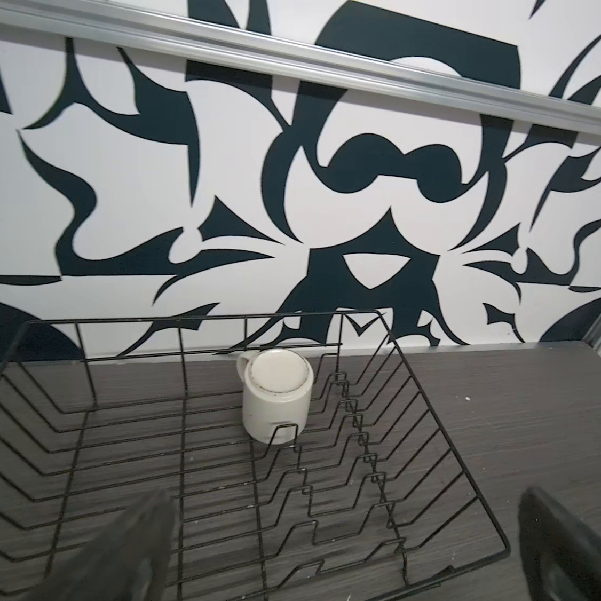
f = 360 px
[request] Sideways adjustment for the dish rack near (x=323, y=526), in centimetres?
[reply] 1.7 centimetres to the left
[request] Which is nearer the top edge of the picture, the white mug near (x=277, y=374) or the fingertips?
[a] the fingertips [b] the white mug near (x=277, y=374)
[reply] b
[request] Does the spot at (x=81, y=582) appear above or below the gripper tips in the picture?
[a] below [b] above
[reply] a
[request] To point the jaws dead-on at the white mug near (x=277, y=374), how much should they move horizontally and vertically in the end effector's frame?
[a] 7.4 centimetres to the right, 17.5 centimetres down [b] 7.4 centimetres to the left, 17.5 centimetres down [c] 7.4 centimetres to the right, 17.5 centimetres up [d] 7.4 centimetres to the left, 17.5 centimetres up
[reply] b
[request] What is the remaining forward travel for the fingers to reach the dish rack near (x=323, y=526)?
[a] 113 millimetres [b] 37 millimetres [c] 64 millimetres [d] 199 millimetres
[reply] d
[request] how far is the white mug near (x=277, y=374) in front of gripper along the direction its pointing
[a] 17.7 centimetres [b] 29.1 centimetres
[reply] b
